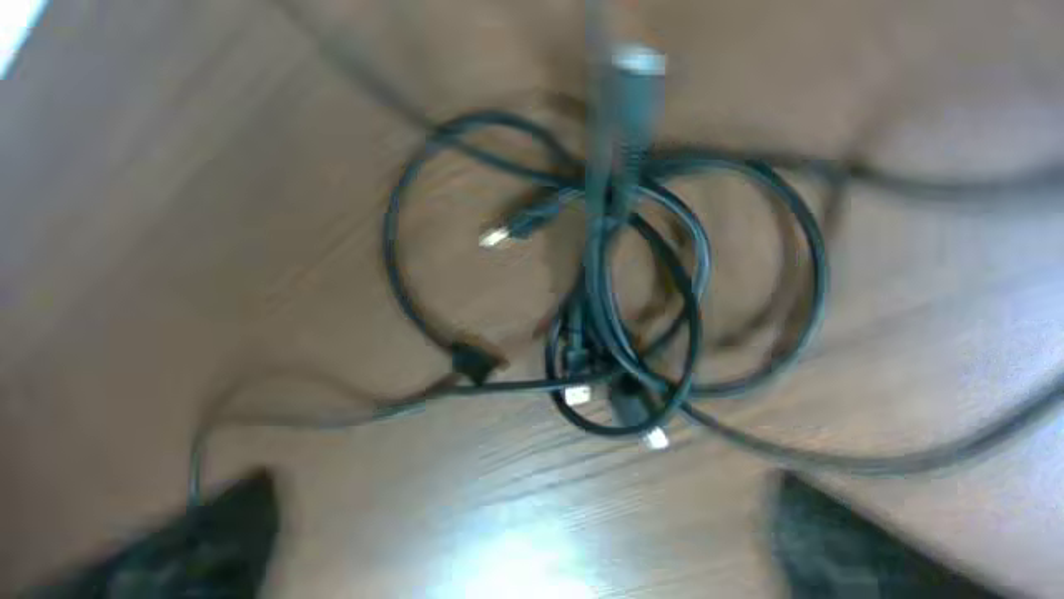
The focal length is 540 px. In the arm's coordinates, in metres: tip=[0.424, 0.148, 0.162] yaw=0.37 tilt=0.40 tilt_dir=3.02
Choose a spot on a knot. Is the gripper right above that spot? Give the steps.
Knot: at (599, 287)
Going straight down, the gripper lands at: (659, 287)
Gap right in the picture ≈ -0.025 m
Gap up in the picture ≈ 0.001 m
Picture right, in the arm's axes = (cos(yaw), sin(yaw)) = (cos(0.37), sin(0.37)) = (0.932, 0.362)
Picture up, in the arm's axes = (-sin(yaw), cos(yaw)) = (-0.362, 0.932)
Move = gap right × picture right + gap up × picture up = -0.025 × (0.932, 0.362) + 0.001 × (-0.362, 0.932) = (-0.024, -0.008) m
New position = tip + move = (0.424, 0.148) + (-0.024, -0.008) = (0.400, 0.140) m
Distance to move = √((-0.024)² + (-0.008)²) = 0.025 m
Lined up (within 0.02 m)? 0.025 ≥ 0.02, so no
